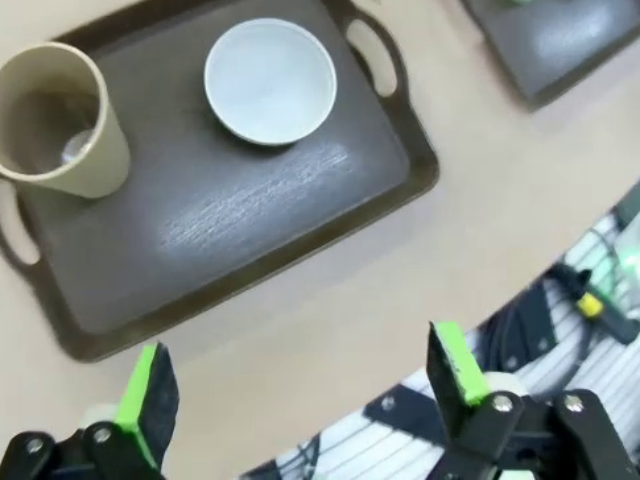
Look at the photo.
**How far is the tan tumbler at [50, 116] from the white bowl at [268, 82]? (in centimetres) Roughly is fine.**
20 centimetres

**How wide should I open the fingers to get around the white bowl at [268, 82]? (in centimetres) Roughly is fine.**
12 centimetres

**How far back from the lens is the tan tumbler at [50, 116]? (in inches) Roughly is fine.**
15 inches

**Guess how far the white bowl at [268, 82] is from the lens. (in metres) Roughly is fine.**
0.44 metres

